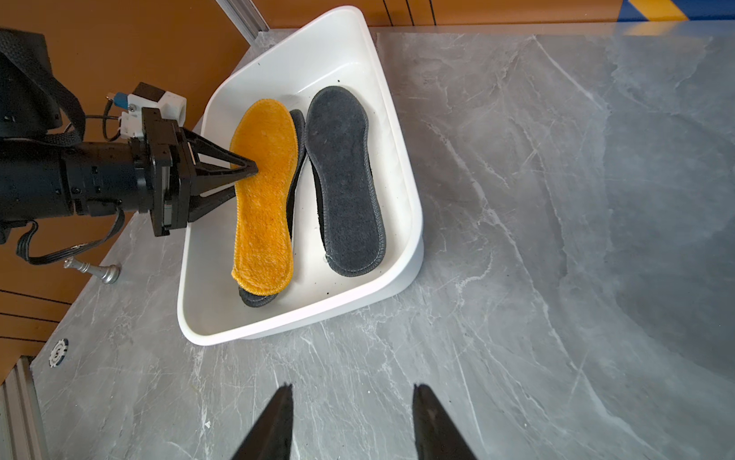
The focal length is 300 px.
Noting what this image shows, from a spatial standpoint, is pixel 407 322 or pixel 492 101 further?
pixel 492 101

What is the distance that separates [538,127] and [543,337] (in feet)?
0.59

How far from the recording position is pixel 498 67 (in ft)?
1.11

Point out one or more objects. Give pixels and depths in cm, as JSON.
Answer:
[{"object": "storage box", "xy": [304, 312], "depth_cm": 22.9}, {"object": "dark grey insole", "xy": [257, 298], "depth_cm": 31.6}, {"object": "fleecy orange insole", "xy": [264, 191], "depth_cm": 33.9}]

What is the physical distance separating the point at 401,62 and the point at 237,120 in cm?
24.8

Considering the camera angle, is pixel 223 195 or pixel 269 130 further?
pixel 269 130

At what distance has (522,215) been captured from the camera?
0.874 feet

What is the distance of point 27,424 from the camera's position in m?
0.42

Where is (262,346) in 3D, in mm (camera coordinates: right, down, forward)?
(-113, 115, 315)

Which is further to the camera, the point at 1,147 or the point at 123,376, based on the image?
the point at 123,376

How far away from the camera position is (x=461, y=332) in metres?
0.25

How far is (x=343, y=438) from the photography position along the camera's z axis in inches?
9.87

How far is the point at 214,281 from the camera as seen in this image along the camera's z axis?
320 millimetres

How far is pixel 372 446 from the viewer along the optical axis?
241 millimetres

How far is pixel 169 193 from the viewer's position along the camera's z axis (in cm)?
25.7

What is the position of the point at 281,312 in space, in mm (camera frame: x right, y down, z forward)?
(-92, 80, 313)

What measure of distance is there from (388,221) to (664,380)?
0.22m

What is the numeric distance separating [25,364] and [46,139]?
53.1 centimetres
